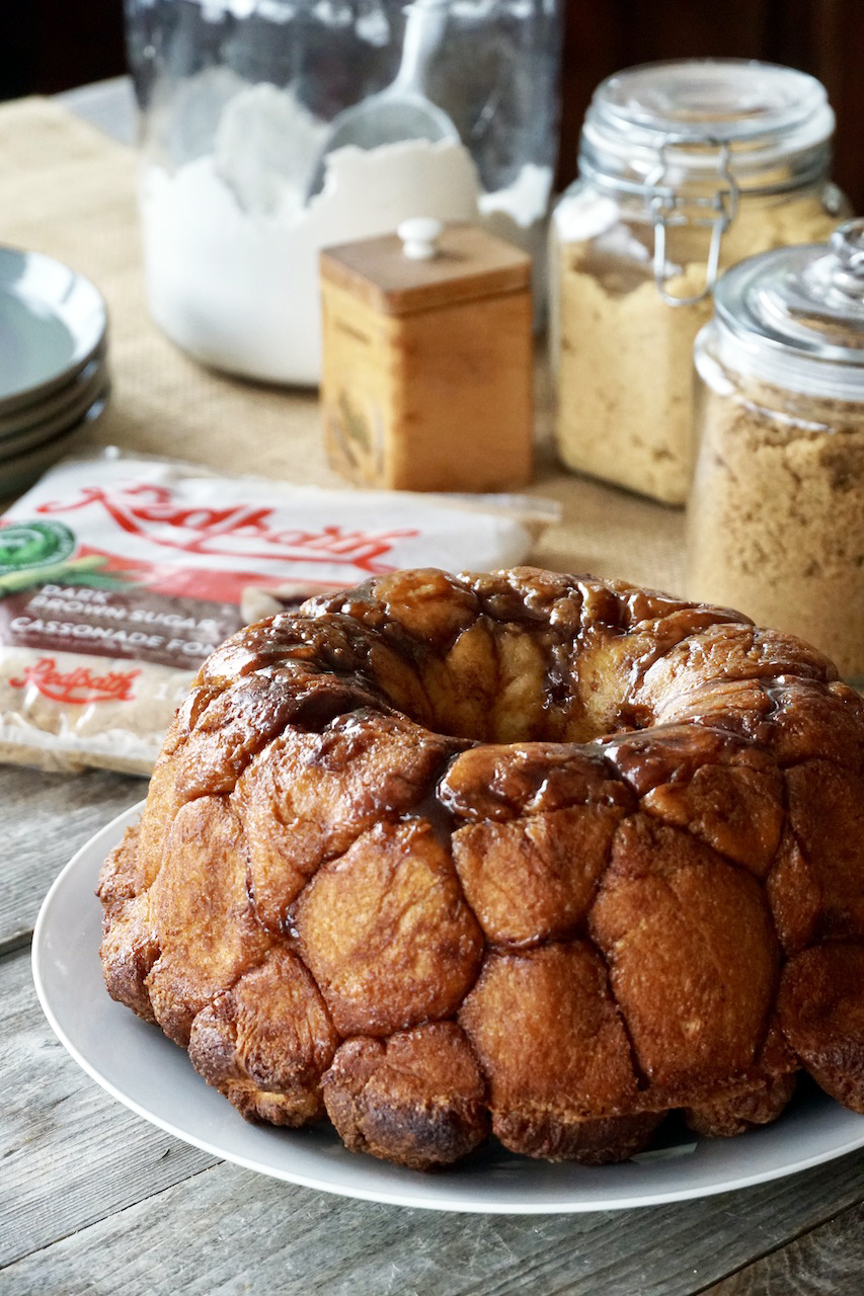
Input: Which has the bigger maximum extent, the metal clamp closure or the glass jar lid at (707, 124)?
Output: glass jar lid
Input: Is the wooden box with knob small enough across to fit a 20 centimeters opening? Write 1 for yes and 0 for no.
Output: 1
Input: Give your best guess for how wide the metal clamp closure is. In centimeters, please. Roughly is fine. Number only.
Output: 3
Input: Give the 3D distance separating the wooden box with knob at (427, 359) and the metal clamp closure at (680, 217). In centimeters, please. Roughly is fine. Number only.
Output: 12
